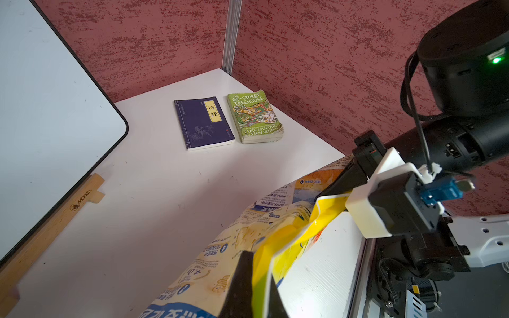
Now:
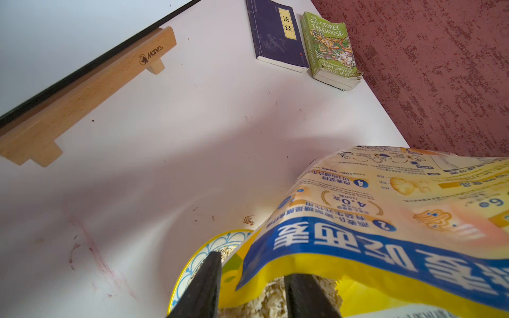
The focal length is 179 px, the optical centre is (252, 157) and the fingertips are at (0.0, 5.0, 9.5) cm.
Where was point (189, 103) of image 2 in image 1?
[126, 214]
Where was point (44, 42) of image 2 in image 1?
out of view
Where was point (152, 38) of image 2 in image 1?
[80, 188]
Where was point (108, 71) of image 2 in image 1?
[43, 231]
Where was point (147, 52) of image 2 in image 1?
[77, 200]
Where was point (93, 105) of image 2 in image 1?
[38, 255]
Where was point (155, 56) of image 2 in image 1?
[87, 197]
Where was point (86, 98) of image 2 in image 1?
[27, 257]
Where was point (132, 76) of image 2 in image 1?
[69, 220]
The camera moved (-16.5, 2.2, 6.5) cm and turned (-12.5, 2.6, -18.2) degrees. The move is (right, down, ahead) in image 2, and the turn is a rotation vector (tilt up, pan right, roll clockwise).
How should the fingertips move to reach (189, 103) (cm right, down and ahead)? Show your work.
In image 1: (126, 214)
Lens distortion: small
With the camera's turn undone = (126, 214) rotated by (12.5, -2.6, 18.2) degrees = (111, 132)
Disparity in x = 111 − 189 = -78 px
Pixels from centre = 111 − 252 = -141 px
Depth = (focal length × move right − pixels from centre × move ahead) / disparity = (179 × (-16.5) − (-141) × 6.5) / (-78) = (-2953.5 − (-916.5)) / (-78) = -2037 / (-78) = 26.1 cm
Right of the camera ≈ -9.2 cm
Down from the camera ≈ -7.4 cm
Offset = (right, down, depth) − fingertips = (-9.2, -7.4, 26.1) − (0.0, 5.0, 9.5) = (-9.2, -12.4, 16.6) cm
Between the fingers? no
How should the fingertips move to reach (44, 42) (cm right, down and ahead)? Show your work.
In image 1: out of view, so can't triangulate
Estimated depth ≈ 13.7 cm
Right of the camera ≈ -16.0 cm
Down from the camera ≈ -8.3 cm
Offset = (right, down, depth) − fingertips = (-16.0, -8.3, 13.7) − (0.0, 5.0, 9.5) = (-16.0, -13.3, 4.2) cm
Between the fingers? no
